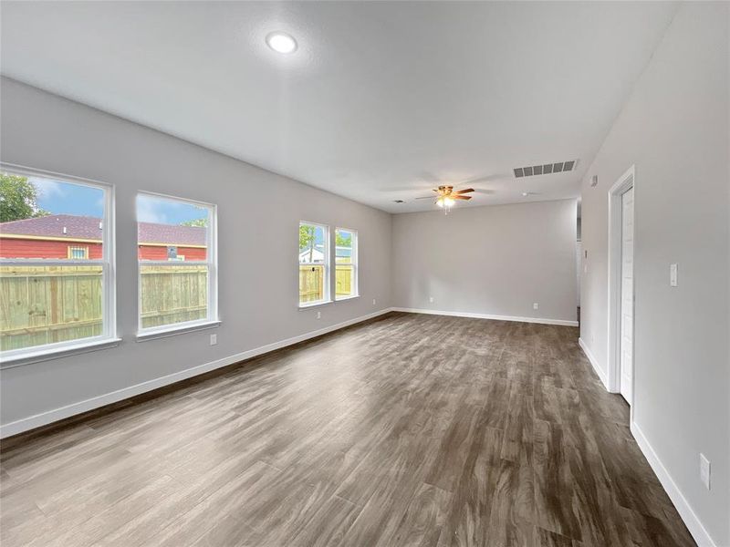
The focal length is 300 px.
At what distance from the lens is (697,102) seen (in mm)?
1462

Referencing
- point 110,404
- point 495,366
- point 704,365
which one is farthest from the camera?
point 495,366

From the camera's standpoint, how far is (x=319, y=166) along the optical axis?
13.9ft

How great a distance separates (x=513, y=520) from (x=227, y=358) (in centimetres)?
349

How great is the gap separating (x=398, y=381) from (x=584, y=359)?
8.97ft

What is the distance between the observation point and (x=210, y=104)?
2617mm

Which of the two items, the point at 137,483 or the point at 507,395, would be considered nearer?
the point at 137,483

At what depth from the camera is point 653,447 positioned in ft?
6.42

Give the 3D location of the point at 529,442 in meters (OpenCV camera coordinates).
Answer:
(1.22, 1.25, 2.23)

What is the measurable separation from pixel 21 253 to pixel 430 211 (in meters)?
7.15

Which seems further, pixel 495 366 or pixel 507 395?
pixel 495 366

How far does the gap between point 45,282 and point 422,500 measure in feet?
11.0

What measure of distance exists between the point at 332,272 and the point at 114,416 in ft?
12.7

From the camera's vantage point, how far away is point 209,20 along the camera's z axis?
67.2 inches

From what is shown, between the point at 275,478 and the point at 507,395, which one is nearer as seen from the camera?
the point at 275,478

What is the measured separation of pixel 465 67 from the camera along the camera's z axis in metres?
2.10

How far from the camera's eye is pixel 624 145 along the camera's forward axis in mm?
2594

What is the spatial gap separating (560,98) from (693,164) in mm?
1338

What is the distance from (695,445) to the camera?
147 cm

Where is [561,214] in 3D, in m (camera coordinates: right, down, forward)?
(4.23, -1.27, 6.49)

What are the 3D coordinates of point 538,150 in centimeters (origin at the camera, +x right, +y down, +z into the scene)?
(209, -148, 363)

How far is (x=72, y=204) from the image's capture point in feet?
8.71

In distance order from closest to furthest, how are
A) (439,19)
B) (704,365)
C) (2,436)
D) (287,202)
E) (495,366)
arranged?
(704,365)
(439,19)
(2,436)
(495,366)
(287,202)
